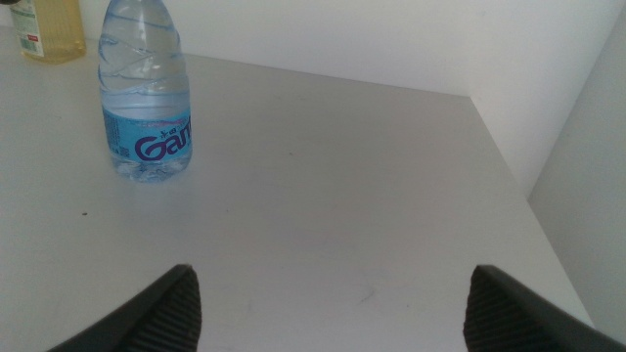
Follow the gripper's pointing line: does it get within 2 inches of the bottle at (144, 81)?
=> nope
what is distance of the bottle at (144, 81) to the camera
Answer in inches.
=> 12.5 inches
